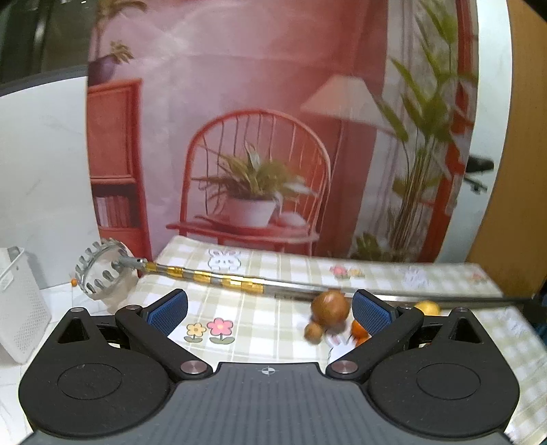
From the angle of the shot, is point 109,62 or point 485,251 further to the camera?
point 485,251

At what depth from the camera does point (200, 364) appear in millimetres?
62

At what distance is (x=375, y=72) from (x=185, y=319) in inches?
29.15

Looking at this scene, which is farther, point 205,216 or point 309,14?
point 205,216

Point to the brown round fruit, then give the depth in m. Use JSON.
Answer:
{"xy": [330, 308], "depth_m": 0.388}

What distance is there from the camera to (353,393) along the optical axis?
1.95 inches

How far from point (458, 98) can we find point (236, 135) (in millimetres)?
726

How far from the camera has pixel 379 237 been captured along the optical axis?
798 mm

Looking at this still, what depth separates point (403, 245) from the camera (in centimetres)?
80.6

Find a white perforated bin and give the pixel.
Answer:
(21, 305)

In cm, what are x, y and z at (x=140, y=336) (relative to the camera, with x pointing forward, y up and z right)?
(7.2, -3.5, -4.2)

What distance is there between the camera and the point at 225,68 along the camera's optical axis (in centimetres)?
54.8

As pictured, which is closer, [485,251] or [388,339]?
[388,339]

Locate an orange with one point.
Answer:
[359,330]

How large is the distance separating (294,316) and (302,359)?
0.093 m

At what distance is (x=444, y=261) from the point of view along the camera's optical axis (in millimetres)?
1115

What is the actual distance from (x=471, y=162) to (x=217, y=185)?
102.1 centimetres

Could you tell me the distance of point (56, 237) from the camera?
2.953ft

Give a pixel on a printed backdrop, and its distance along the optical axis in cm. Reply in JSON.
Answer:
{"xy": [274, 137], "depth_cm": 64.2}

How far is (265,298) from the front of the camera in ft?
1.512

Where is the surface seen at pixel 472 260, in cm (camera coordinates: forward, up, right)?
(65.3, -10.0, 68.2)
